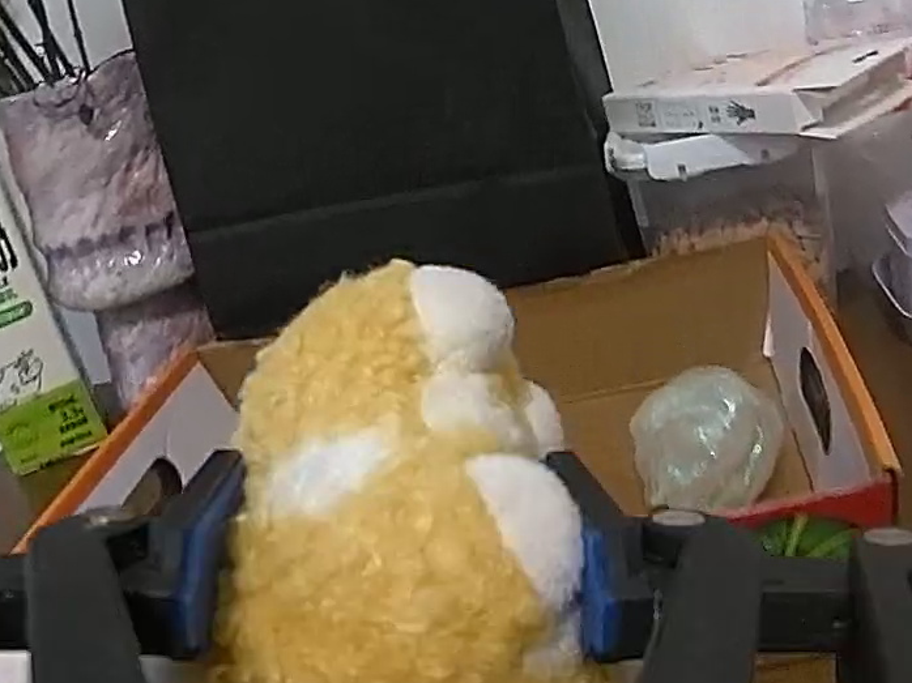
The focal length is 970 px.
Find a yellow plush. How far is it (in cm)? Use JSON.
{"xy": [403, 584], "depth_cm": 9.6}
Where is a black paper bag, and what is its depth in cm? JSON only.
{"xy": [366, 42], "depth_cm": 49.9}
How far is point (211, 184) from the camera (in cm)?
55.9
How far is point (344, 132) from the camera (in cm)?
52.1
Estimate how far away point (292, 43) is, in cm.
51.5
